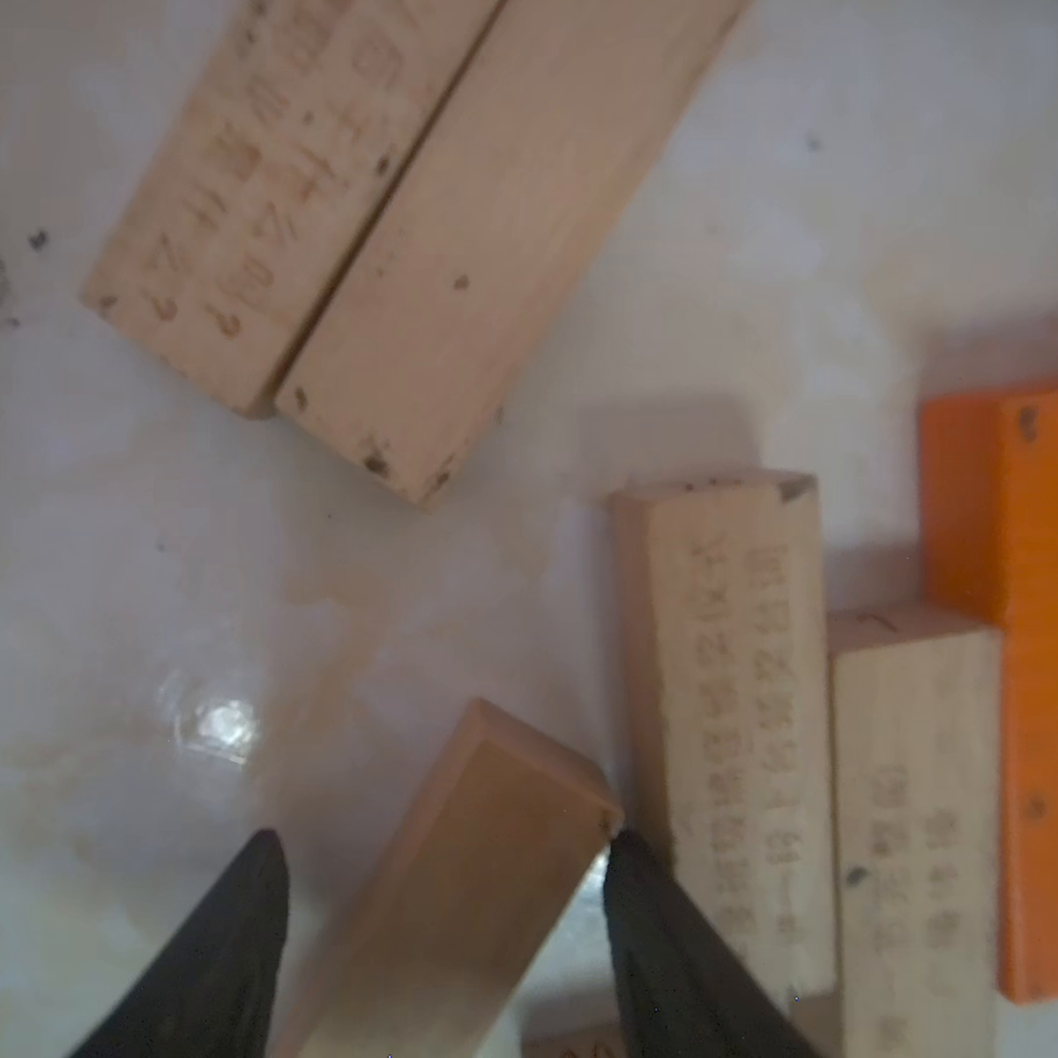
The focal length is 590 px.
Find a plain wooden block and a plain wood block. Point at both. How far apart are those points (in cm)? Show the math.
Plain wooden block: at (719, 548), depth ~ 8.1 cm
Plain wood block: at (578, 82), depth ~ 7.3 cm
Offset in the image plane ~ 5.8 cm
Depth offset = 8.1 - 7.3 = 0.8 cm
Straight-line distance = sqrt(offset in the image plane**2 + depth offset**2) = sqrt(5.8**2 + 0.8**2) = 5.9 cm
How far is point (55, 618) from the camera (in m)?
0.093
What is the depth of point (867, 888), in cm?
8.9
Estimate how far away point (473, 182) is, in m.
0.074
